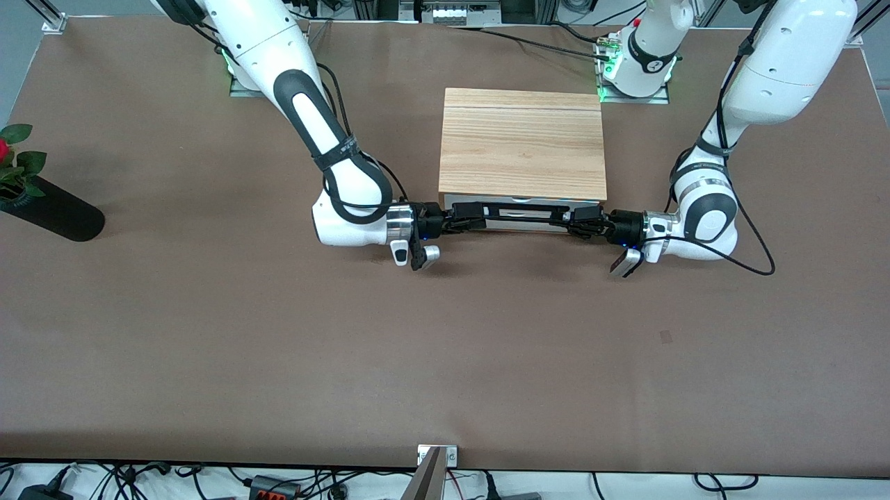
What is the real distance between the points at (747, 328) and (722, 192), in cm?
42.2
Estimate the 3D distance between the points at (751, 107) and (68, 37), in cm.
175.4
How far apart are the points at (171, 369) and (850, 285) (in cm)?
159.9
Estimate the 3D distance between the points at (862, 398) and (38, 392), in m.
1.833
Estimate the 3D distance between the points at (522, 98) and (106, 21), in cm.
127.6
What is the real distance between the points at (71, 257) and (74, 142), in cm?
33.5
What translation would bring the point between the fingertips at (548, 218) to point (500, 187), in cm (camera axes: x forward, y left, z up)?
-3.3, 10.7, 6.2
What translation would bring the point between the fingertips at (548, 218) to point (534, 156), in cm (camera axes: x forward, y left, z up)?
-1.1, 3.2, 13.0
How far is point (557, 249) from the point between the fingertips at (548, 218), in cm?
17.3
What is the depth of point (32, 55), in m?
1.320
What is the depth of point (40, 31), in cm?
134.6
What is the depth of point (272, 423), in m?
0.987
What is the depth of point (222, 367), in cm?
102.6
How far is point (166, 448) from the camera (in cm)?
96.9
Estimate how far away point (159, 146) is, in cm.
121.6
